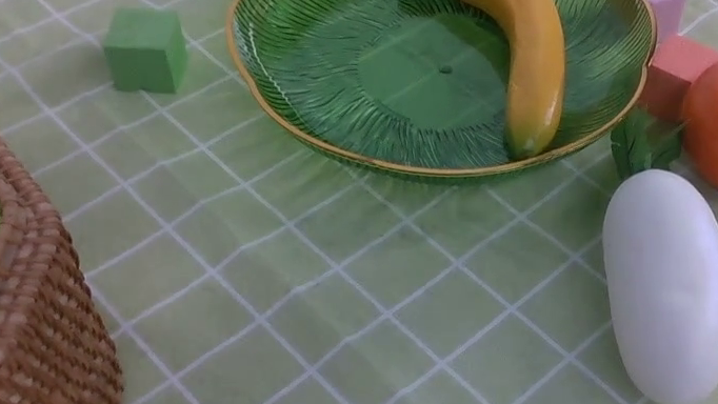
the point at (436, 188) depth from viewpoint	54.4 centimeters
the point at (79, 35) vs the point at (117, 250) farther	the point at (79, 35)
Euclidean the point at (117, 250)–the point at (436, 188)	17.4 centimeters
